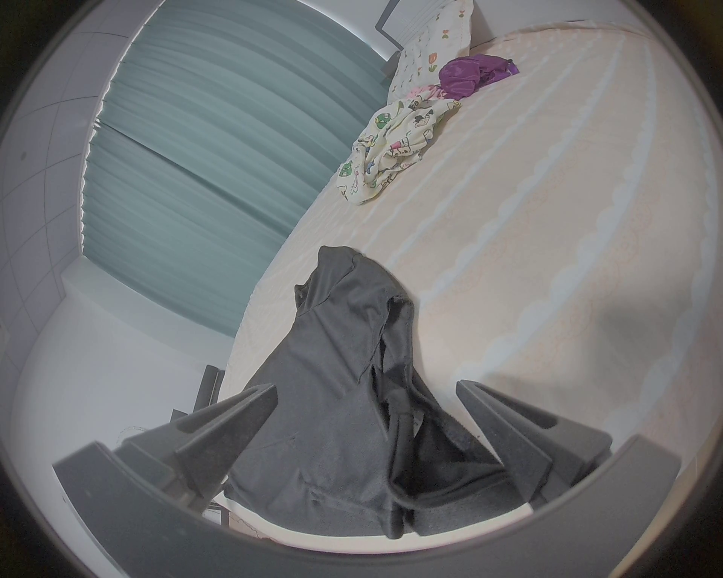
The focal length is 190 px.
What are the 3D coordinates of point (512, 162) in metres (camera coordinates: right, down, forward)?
(0.151, -0.127, 0.143)

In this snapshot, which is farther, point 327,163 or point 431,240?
point 327,163

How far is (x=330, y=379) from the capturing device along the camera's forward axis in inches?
8.13

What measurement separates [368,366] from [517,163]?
245mm

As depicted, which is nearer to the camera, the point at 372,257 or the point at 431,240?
the point at 431,240

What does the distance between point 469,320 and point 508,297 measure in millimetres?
31

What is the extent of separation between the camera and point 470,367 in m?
0.111

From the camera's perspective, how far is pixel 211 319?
1983mm

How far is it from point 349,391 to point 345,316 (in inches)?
3.70

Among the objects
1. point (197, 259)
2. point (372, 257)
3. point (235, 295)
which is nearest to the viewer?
point (372, 257)

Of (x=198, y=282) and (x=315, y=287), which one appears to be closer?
(x=315, y=287)

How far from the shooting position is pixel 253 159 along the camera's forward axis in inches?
47.10

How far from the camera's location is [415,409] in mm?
111

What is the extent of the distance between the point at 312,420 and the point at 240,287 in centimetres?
204.5

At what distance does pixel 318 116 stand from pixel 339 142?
0.846 feet

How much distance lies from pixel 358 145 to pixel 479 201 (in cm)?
35.4

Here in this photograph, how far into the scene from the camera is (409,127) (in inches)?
11.34

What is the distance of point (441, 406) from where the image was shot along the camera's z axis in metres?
0.112

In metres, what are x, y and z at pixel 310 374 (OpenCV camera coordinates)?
(-0.068, 0.114, 0.244)

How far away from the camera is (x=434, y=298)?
0.160 m

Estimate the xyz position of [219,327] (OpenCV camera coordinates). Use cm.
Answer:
(-177.5, 47.4, 209.6)

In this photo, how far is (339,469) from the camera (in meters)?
0.127

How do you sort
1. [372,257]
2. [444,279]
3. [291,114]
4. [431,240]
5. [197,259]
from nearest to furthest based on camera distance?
[444,279]
[431,240]
[372,257]
[291,114]
[197,259]
